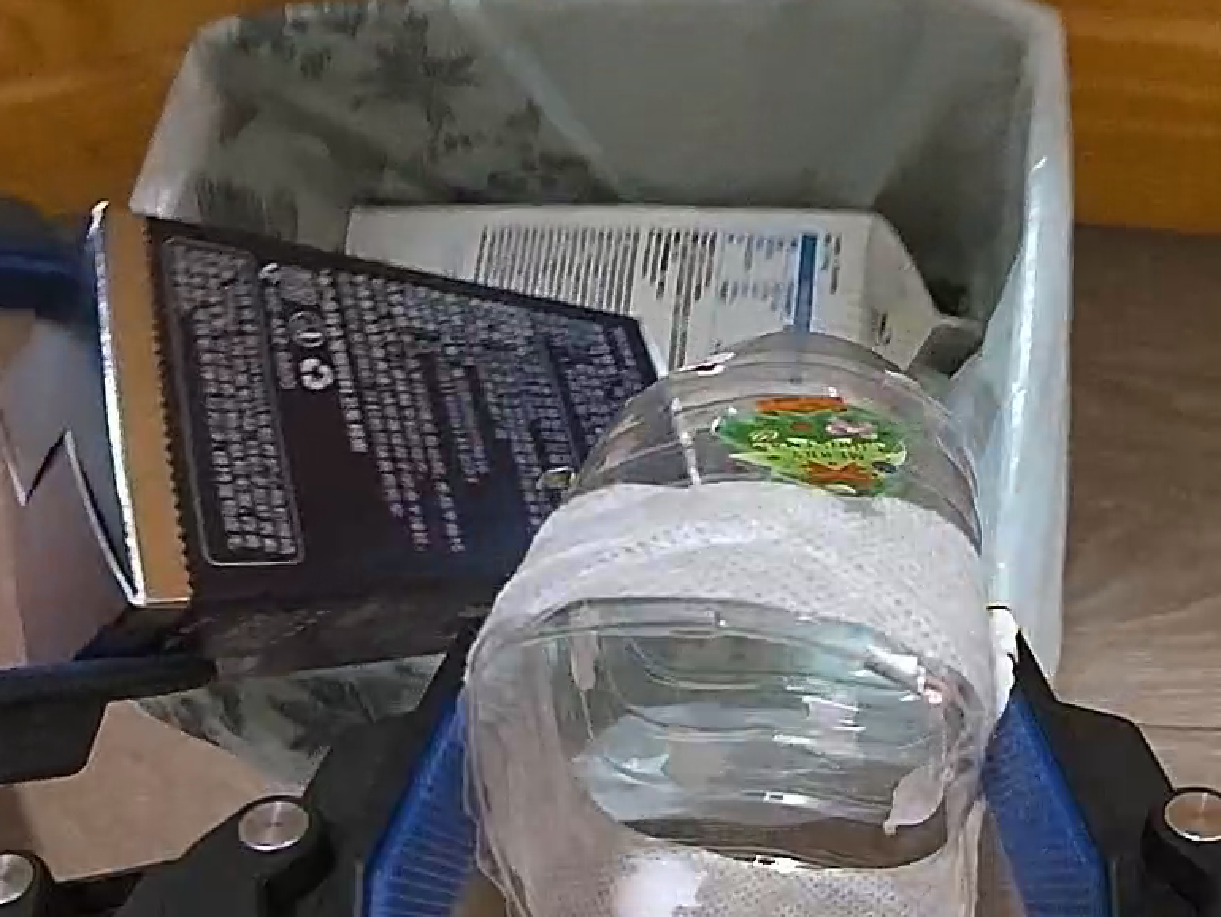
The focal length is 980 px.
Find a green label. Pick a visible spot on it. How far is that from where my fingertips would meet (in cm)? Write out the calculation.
Where the fingertips would meet: pixel (746, 652), depth ≈ 12.9 cm
Green label: pixel (828, 443), depth ≈ 11.5 cm
Forward = object depth - fingertip depth = 11.5 - 12.9 = -1.4 cm
Right of the fingertips ≈ 0.9 cm
Down from the fingertips ≈ -2.9 cm
Total distance = √(forward² + right² + down²) = √((-1.4)² + 0.9² + (-2.9)²) = 3.3 cm
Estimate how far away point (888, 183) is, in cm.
29.7
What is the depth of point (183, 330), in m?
0.120
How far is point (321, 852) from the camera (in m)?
0.071
